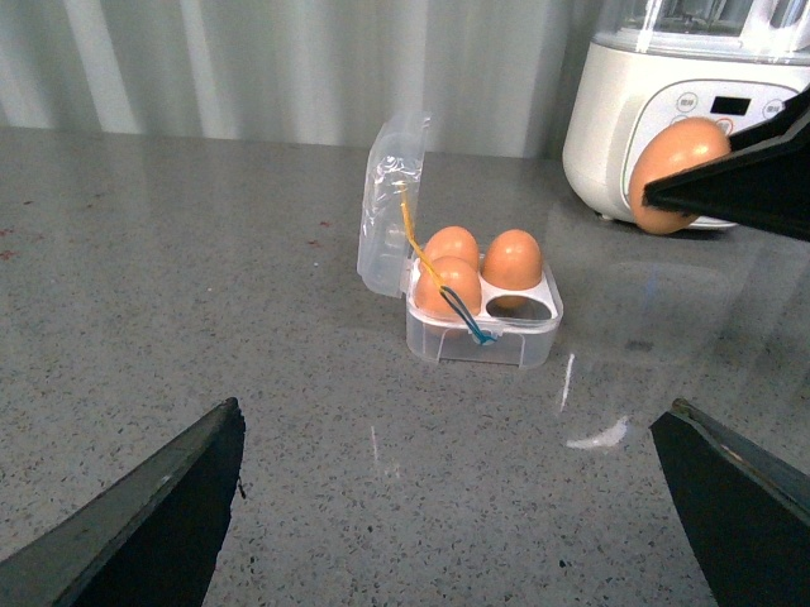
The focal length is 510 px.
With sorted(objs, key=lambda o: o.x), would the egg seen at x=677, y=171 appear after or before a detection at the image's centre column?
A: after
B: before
A: after
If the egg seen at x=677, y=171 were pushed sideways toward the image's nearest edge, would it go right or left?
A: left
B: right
B: right
